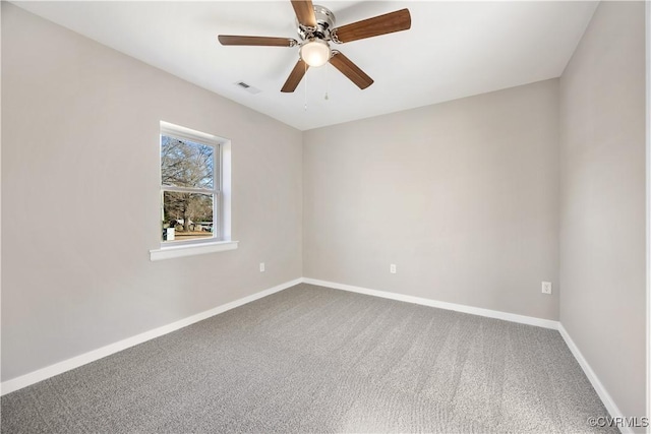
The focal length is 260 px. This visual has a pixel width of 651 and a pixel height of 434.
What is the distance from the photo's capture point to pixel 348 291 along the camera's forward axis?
3.84 meters

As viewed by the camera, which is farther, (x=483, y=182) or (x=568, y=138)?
(x=483, y=182)

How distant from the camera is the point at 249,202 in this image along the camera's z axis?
3354 millimetres

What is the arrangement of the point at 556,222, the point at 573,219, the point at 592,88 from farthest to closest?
the point at 556,222
the point at 573,219
the point at 592,88

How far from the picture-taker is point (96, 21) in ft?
5.99

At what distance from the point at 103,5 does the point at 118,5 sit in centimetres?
10

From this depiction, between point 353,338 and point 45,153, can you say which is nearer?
point 45,153

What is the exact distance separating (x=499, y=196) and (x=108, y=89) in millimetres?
3799

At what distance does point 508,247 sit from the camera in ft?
9.11

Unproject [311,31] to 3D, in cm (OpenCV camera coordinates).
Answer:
(-9, -118, 164)

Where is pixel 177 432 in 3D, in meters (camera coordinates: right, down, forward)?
(-0.78, 1.14, 1.37)

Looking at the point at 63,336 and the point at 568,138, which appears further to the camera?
the point at 568,138

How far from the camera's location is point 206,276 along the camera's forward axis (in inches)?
113

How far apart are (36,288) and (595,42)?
4.10 m

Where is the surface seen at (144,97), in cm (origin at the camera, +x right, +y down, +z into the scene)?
(-161, -107, 231)

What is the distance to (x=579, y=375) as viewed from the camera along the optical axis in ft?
5.97

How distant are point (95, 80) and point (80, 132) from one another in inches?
17.2

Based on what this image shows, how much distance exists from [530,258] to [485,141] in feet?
4.35

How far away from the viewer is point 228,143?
3.10 meters

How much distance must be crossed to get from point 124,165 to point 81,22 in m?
1.00

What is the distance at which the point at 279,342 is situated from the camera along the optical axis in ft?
7.63

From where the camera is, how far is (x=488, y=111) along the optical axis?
9.36ft

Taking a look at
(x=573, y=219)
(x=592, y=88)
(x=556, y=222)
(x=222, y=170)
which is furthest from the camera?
(x=222, y=170)
